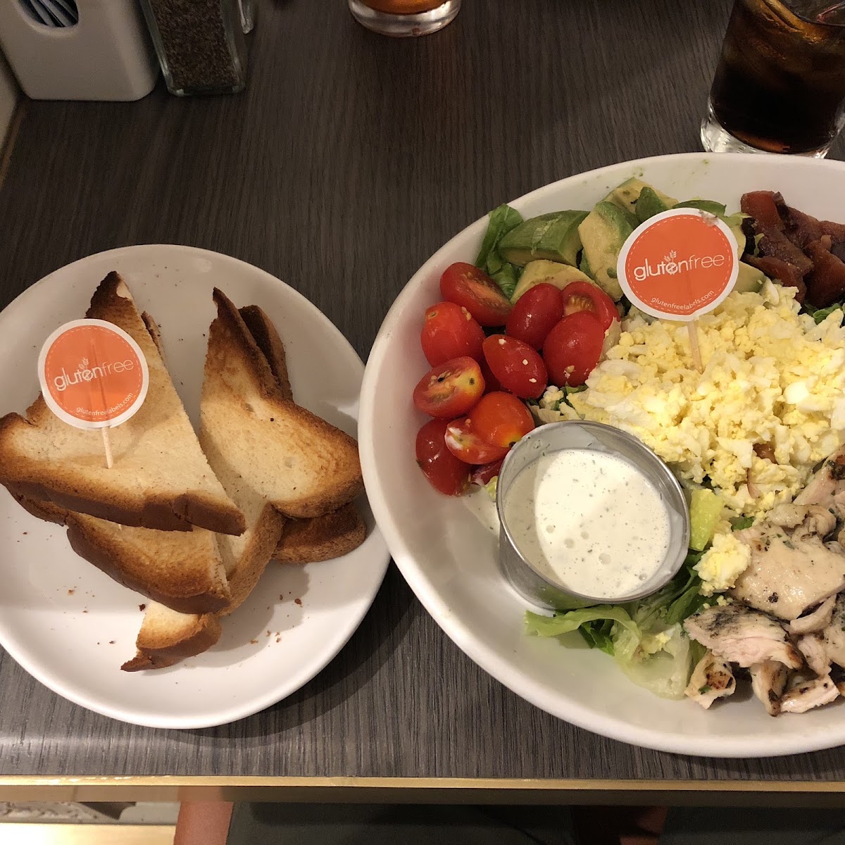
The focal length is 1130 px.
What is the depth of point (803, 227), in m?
0.442
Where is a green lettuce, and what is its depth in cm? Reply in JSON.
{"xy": [641, 631], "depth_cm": 37.7}
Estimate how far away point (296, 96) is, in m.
0.550
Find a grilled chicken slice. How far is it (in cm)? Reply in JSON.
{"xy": [742, 636], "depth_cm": 36.3}
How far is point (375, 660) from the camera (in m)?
0.403
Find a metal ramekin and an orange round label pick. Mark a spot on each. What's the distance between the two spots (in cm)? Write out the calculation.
Metal ramekin: at (596, 443), depth: about 39.7 cm
Orange round label pick: at (679, 265), depth: about 38.8 cm
Difference across the image: about 6.7 cm
Depth difference = 39.7 - 38.8 = 0.9 cm
Distance = sqrt(difference across the image^2 + depth difference^2) = sqrt(6.7^2 + 0.9^2) = 6.8 cm
